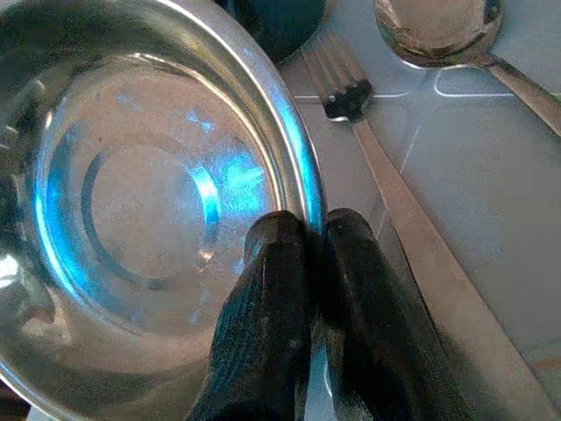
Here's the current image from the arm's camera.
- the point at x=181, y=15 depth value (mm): 87
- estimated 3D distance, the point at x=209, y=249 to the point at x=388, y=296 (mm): 78
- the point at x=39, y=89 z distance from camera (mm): 129
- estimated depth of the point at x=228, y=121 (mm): 114
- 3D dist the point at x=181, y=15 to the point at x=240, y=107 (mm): 29
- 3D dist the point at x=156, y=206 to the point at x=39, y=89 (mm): 60
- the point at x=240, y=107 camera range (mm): 108
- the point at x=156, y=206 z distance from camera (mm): 132
